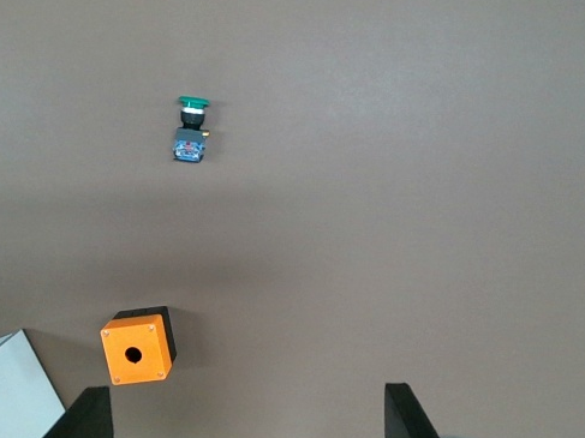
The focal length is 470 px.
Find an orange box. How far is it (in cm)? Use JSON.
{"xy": [138, 342], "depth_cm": 59.0}
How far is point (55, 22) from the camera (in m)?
0.574
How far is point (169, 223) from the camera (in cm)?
62.3
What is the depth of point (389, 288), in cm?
63.6
